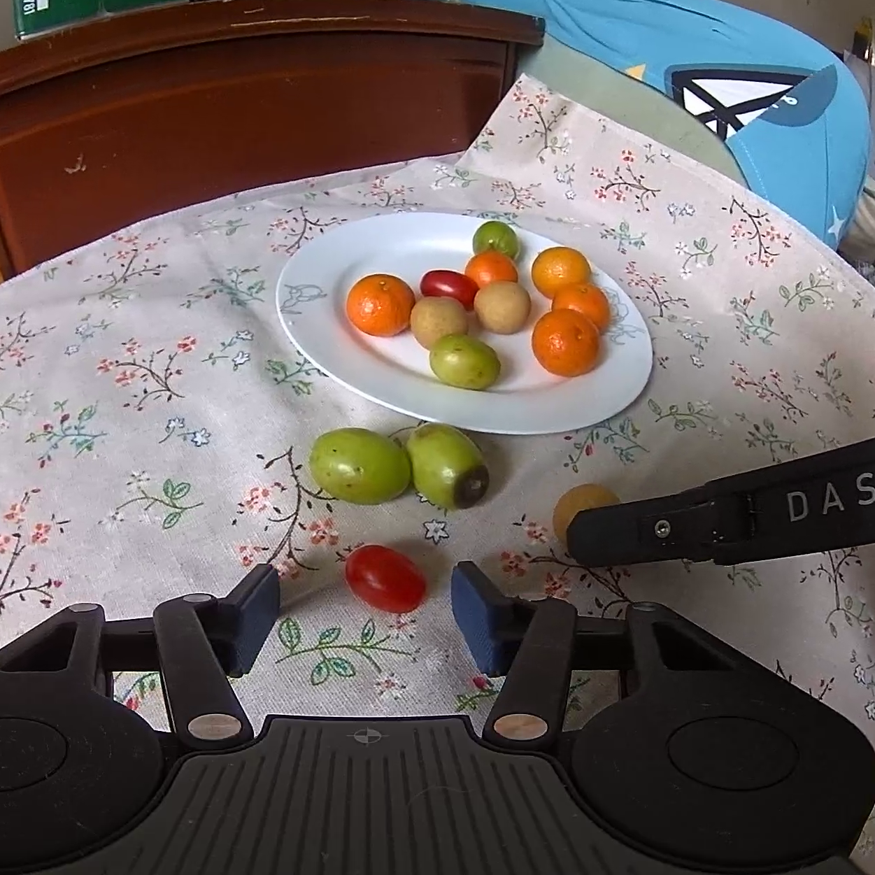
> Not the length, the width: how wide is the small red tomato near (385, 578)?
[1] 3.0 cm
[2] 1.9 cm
[2]
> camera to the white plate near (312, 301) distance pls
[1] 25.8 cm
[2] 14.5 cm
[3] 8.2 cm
[1]
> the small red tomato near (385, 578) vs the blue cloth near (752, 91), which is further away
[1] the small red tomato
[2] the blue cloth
[2]
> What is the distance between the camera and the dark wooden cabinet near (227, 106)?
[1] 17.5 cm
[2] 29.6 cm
[2]
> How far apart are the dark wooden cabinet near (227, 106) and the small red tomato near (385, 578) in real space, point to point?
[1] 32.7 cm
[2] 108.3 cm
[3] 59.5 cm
[1]
